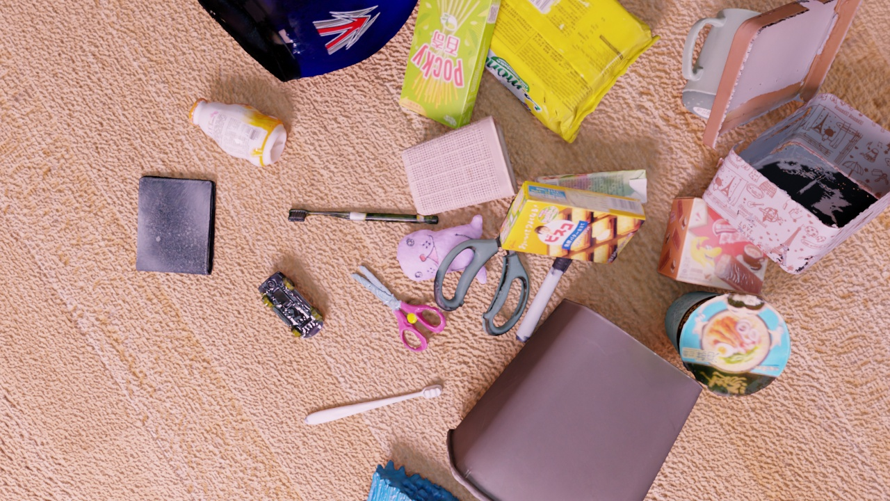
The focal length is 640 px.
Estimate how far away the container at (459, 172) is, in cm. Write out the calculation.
Edges: (408, 182), (508, 154)
Actual span: about 11.9 cm
Span in the image = sqrt((508 - 408)^2 + (182 - 154)^2) = 104 px
Depth = focal length * actual span / span in the image = 640 * 11.9 / 104 = 73.2 cm
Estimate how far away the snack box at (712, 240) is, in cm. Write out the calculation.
Edges: (664, 236), (767, 259)
Actual span: about 12.0 cm
Span in the image = sqrt((767 - 664)^2 + (259 - 236)^2) = 106 px
Depth = focal length * actual span / span in the image = 640 * 12.0 / 106 = 72.5 cm
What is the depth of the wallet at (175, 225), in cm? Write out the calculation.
Edges: (175, 178), (175, 272)
Actual span: about 11.8 cm
Span in the image = 272 - 178 = 94 px
Depth = focal length * actual span / span in the image = 640 * 11.8 / 94 = 80.3 cm
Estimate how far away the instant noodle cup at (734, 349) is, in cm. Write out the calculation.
Edges: (666, 333), (789, 334)
Actual span: about 13.7 cm
Span in the image = sqrt((789 - 666)^2 + (334 - 333)^2) = 123 px
Depth = focal length * actual span / span in the image = 640 * 13.7 / 123 = 71.3 cm
